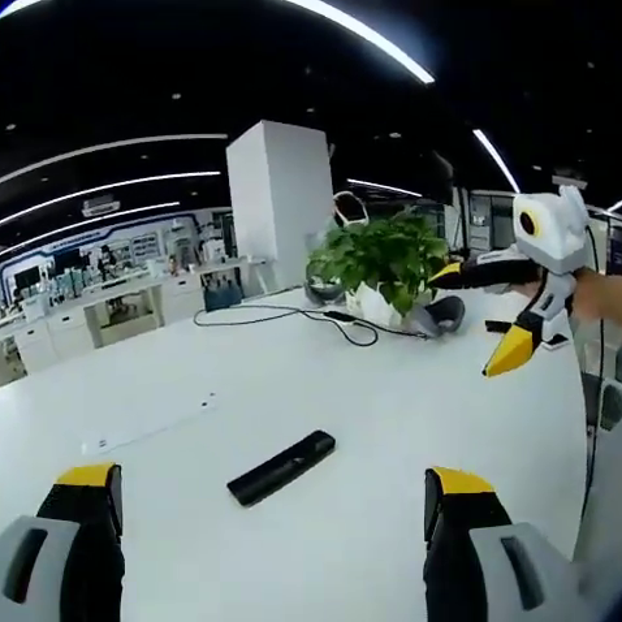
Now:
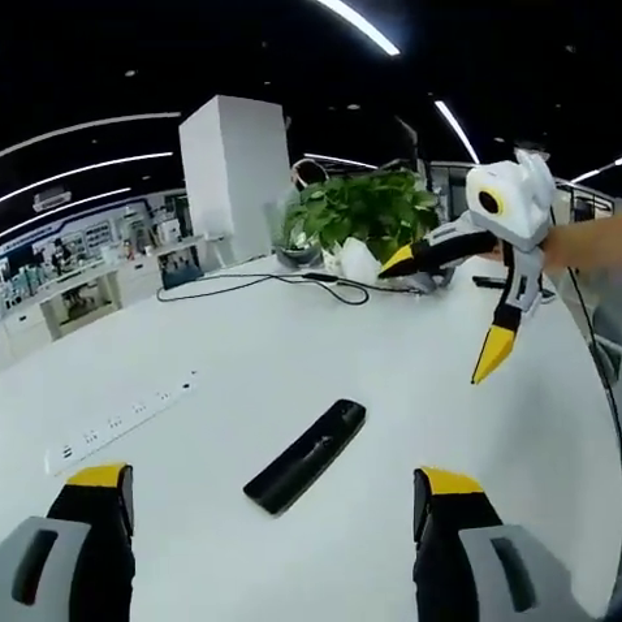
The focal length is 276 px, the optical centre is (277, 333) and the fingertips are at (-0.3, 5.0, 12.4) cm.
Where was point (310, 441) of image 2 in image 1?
[284, 459]
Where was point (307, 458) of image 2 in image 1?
[278, 472]
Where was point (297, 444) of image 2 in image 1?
[275, 459]
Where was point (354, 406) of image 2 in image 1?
[327, 438]
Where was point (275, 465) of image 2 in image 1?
[255, 472]
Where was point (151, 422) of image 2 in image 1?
[167, 432]
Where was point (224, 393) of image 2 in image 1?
[233, 414]
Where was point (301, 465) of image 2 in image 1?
[273, 475]
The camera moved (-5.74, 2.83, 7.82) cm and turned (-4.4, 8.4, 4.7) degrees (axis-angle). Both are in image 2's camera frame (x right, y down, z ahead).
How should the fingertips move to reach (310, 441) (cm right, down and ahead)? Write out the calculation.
Same point in image 1: (284, 459)
Lens distortion: small
Corrected for the turn = (284, 459) rotated by (4.4, -8.4, -4.7) degrees = (253, 435)
Disparity in x = 253 - 310 = -57 px
Pixels from centre = 253 - 277 = -24 px
Depth = (focal length · move right - pixels from centre · move ahead) / disparity = (276 · (-5.74) - (-24) · 7.82) / (-57) = (-1584.24 - (-187.68)) / (-57) = -1396.56 / (-57) = 24.5 cm
Right of the camera ≈ 3.1 cm
Down from the camera ≈ 10.2 cm
From the fingertips = (right, down, depth) - fingertips = (3.1, 10.2, 24.5) - (-0.3, 5.0, 12.4) = (3.4, 5.2, 12.1) cm
Between the fingers? no
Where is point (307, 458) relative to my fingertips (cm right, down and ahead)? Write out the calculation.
Same point in image 1: (278, 472)
Lens distortion: large, but it has little effect on this depth
Corrected for the turn = (278, 472) rotated by (4.4, -8.4, -4.7) degrees = (248, 448)
Disparity in x = 248 - 307 = -59 px
Pixels from centre = 248 - 277 = -29 px
Depth = (focal length · move right - pixels from centre · move ahead) / disparity = (276 · (-5.74) - (-29) · 7.82) / (-59) = (-1584.24 - (-226.78)) / (-59) = -1357.46 / (-59) = 23.0 cm
Right of the camera ≈ 2.7 cm
Down from the camera ≈ 11.3 cm
From the fingertips = (right, down, depth) - fingertips = (2.7, 11.3, 23.0) - (-0.3, 5.0, 12.4) = (3.0, 6.3, 10.6) cm
Between the fingers? no
